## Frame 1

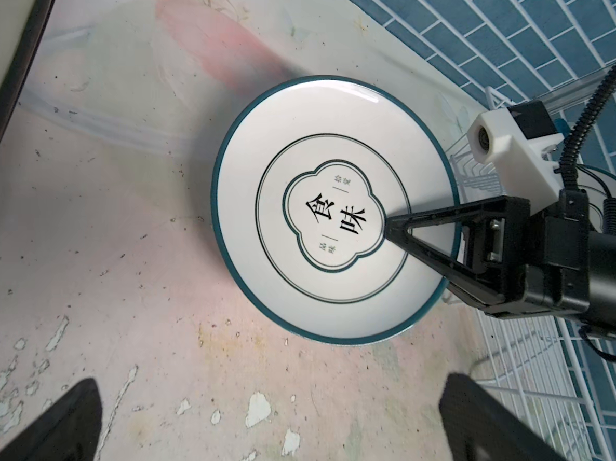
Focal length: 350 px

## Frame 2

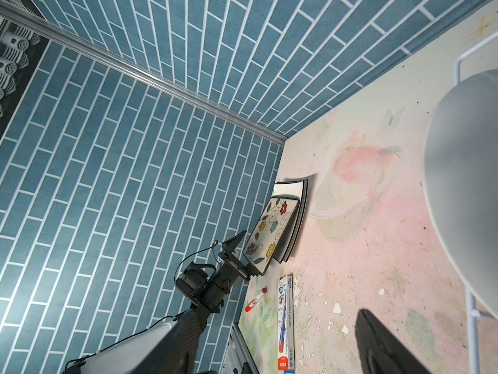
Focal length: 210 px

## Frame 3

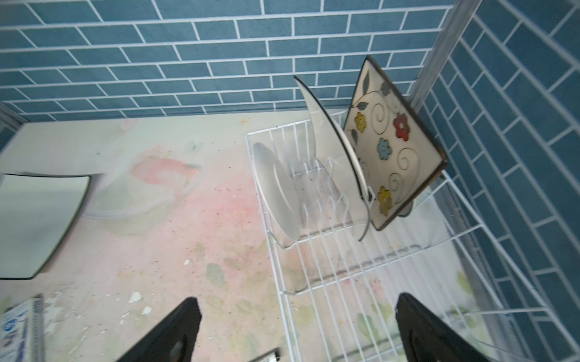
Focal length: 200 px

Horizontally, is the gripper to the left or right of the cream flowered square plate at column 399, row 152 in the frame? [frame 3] left
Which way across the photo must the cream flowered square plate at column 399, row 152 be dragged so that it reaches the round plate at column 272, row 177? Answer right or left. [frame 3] left
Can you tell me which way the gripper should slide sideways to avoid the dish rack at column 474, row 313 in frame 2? left
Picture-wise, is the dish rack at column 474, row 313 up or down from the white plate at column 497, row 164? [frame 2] down
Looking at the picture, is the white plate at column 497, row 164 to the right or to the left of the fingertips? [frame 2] right
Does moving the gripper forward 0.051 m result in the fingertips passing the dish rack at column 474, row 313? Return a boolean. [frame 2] true
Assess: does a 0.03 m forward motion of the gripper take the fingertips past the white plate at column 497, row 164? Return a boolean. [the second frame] false
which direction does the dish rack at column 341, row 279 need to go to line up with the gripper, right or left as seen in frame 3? left
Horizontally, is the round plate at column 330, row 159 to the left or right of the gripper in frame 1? right
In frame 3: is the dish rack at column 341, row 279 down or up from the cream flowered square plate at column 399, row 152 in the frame down
